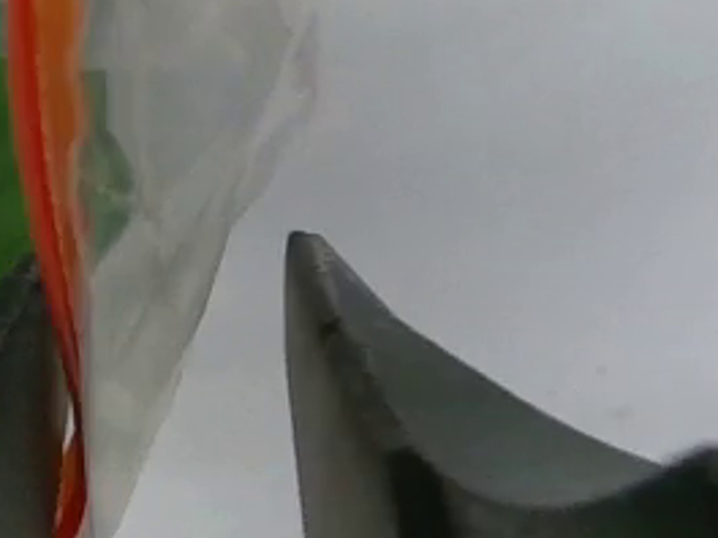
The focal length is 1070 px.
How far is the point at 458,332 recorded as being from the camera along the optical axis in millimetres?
306

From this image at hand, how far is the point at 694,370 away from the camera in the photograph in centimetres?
30.0

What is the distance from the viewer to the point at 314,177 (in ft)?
0.945

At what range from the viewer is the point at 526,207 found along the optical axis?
0.929ft

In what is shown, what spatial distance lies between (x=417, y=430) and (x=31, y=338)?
0.045m

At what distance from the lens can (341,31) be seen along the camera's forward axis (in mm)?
265

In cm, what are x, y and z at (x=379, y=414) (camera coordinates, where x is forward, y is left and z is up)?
(9.0, -0.1, -1.2)

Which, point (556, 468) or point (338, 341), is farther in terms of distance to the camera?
point (338, 341)

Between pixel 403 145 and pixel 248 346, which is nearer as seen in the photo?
pixel 403 145

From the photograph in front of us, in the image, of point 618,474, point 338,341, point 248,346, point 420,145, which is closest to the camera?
point 618,474

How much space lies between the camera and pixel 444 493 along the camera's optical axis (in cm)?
6.8

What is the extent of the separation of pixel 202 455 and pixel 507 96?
6.10 inches

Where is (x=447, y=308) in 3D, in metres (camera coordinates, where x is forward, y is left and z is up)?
(0.303, -0.023, -0.010)

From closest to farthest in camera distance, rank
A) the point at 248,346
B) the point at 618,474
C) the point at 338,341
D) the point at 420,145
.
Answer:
the point at 618,474 < the point at 338,341 < the point at 420,145 < the point at 248,346

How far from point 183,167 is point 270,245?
0.041 metres

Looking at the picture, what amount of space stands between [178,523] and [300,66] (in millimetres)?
172

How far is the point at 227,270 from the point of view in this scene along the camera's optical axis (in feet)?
1.007

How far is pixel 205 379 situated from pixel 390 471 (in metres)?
0.257

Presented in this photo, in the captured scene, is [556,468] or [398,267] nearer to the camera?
[556,468]

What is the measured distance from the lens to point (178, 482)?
0.354 m

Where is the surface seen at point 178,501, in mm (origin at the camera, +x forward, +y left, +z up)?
(359, 61, -77)

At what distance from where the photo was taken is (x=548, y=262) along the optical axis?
0.290 meters

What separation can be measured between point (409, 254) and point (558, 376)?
0.176 ft
